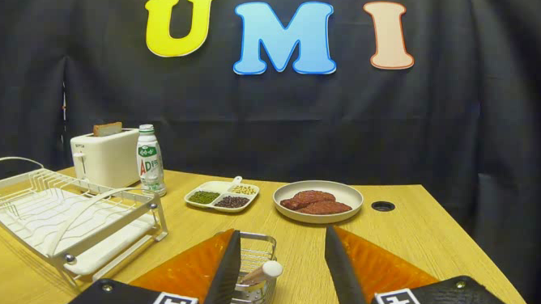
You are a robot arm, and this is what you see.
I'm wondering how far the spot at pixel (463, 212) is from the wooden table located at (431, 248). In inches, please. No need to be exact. 23
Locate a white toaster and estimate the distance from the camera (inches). (106, 154), 22 inches
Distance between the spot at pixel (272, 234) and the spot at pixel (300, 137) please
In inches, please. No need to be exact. 19
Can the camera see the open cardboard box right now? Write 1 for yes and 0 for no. 0
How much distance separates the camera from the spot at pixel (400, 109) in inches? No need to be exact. 32
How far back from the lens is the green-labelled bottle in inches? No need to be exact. 23
